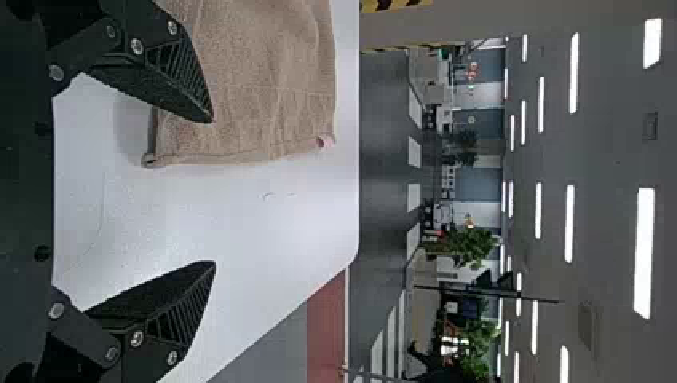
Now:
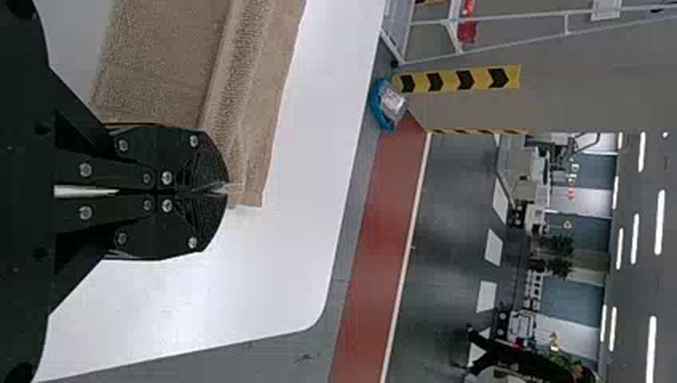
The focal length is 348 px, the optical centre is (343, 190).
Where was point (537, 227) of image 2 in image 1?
[447, 126]
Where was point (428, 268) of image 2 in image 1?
[366, 184]
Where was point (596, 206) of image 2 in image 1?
[491, 98]
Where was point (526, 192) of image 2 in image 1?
[434, 96]
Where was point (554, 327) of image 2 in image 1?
[467, 209]
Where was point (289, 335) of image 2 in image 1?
hidden
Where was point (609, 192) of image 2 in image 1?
[501, 83]
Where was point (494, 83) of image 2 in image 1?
[410, 2]
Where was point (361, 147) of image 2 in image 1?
hidden
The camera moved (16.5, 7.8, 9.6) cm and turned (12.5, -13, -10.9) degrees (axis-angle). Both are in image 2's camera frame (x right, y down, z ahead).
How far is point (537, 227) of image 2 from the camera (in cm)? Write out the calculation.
Same point in image 1: (447, 126)
Lens distortion: small
With the camera's turn undone = (447, 126) rotated by (-12.5, 13, 10.9) degrees = (543, 231)
Shift in x = 543 − 537 = 6 px, too small to triangulate
Estimated depth ≈ 895.7 cm
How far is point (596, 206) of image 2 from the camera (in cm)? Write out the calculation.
Same point in image 1: (491, 98)
Lens distortion: small
With the camera's turn undone = (491, 98) rotated by (-12.5, 13, 10.9) degrees = (600, 209)
Shift in x = 600 − 596 = 4 px, too small to triangulate
Estimated depth ≈ 1070.9 cm
